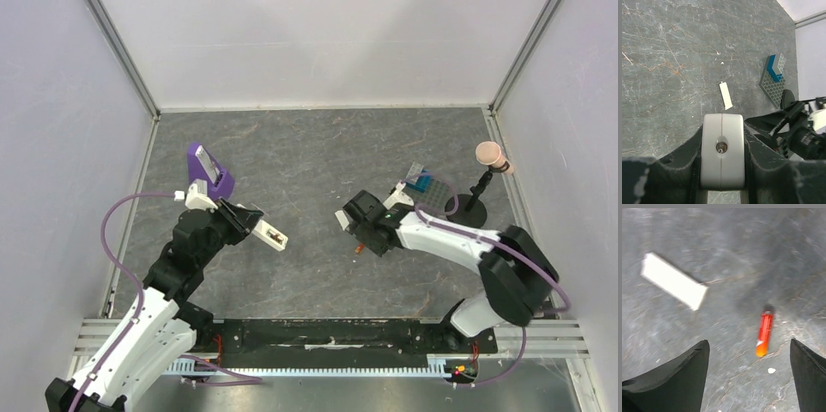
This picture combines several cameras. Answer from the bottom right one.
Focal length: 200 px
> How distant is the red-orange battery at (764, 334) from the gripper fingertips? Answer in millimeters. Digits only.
33
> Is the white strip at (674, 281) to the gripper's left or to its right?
left
